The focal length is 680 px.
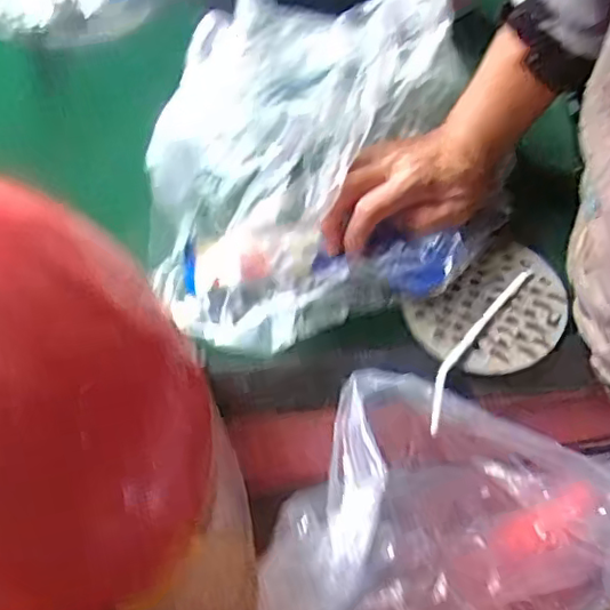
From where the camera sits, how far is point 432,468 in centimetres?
44.6

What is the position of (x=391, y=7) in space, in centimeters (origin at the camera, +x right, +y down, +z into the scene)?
(5.8, -20.2, 49.4)

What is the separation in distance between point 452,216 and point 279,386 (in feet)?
0.537

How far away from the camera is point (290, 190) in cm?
45.4

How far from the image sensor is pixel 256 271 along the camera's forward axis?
47.7 cm

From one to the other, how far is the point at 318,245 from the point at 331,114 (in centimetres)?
8.6

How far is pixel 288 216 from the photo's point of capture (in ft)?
1.508

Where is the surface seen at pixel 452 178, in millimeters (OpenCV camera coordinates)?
(98, -82, 467)

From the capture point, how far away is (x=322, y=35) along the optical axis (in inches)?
19.52

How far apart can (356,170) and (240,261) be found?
10.0 centimetres

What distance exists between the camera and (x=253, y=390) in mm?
441

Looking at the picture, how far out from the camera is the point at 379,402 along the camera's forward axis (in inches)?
17.31

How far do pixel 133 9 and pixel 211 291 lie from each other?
10.45 inches

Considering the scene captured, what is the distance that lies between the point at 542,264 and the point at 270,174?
202mm

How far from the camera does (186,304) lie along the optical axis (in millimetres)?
461

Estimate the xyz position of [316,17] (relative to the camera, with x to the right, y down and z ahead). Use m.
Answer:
(0.008, -0.199, 0.500)

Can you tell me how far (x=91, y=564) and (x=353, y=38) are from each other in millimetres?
393

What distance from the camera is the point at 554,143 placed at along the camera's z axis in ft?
1.804
